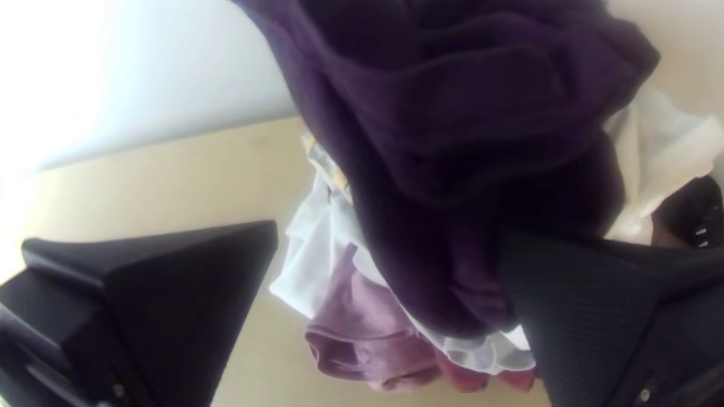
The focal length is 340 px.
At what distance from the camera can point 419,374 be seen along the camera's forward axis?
24.0 cm

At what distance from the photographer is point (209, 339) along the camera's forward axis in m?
0.075

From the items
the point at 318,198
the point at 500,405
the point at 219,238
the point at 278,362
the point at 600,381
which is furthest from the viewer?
the point at 318,198

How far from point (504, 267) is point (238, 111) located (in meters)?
0.587

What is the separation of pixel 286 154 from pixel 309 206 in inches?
4.45

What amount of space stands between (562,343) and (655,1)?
70.3cm

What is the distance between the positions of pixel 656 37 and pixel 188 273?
779 mm

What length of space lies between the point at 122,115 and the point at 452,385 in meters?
0.723

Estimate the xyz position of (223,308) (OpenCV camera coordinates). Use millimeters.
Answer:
(-36, 29, 82)

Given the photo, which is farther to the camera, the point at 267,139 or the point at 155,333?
the point at 267,139

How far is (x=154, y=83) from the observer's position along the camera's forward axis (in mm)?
516

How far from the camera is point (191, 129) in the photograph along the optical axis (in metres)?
0.609

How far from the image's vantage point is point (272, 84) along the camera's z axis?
543mm

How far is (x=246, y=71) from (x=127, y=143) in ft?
1.182

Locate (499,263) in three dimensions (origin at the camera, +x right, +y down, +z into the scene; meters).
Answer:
(0.042, 0.020, 0.099)

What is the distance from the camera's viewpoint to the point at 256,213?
1.260 feet

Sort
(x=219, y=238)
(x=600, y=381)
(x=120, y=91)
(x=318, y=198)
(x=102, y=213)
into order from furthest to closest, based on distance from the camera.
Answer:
(x=120, y=91), (x=102, y=213), (x=318, y=198), (x=219, y=238), (x=600, y=381)

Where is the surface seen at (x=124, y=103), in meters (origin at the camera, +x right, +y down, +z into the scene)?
(-0.481, -0.173, 0.545)

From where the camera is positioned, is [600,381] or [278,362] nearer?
[600,381]

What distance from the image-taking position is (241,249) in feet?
0.301

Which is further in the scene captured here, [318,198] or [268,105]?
[268,105]

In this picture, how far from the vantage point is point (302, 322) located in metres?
0.304

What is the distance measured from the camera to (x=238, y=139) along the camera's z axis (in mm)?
463
